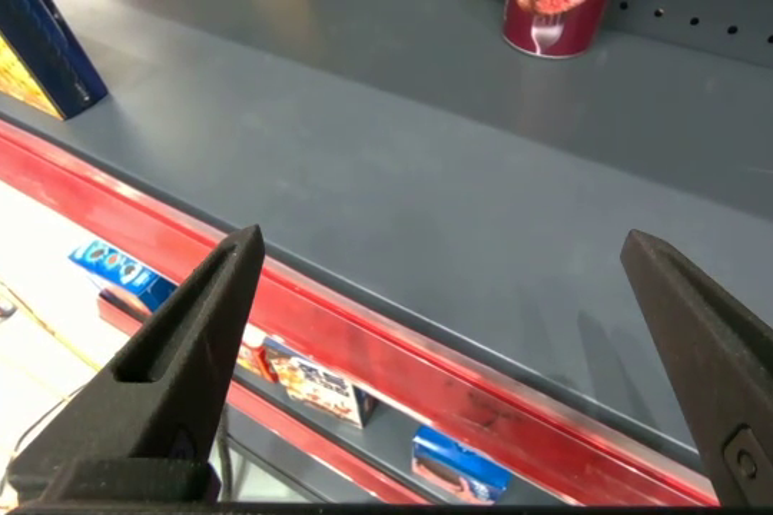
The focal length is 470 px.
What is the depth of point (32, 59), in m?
0.210
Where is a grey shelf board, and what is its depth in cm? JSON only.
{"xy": [445, 166], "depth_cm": 22.2}
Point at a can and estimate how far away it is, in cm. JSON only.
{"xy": [550, 26], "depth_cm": 29.8}
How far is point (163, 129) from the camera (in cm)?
23.2
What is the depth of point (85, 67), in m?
0.231
